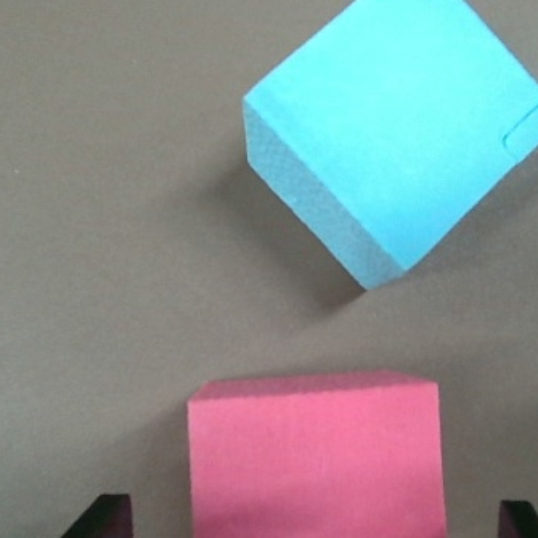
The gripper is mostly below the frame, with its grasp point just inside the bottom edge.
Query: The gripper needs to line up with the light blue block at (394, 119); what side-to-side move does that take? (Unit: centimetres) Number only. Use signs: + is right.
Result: +2.0
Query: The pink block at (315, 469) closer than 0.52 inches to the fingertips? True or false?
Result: False.
